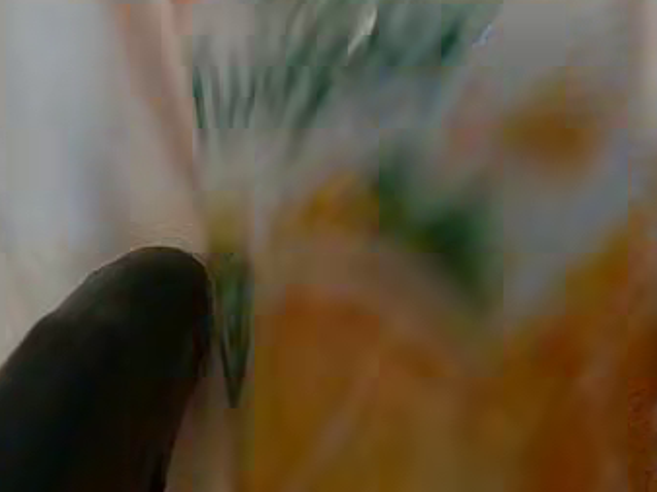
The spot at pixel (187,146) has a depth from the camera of 9.8 cm.
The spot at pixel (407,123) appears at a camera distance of 7.3 cm.
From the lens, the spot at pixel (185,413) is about 9.4 cm away.
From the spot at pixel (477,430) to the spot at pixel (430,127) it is 2.8 cm.
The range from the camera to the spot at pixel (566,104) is 7.5 cm.
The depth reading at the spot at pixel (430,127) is 7.3 cm.
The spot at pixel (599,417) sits 7.2 cm from the camera.
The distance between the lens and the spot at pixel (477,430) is 7.1 cm.
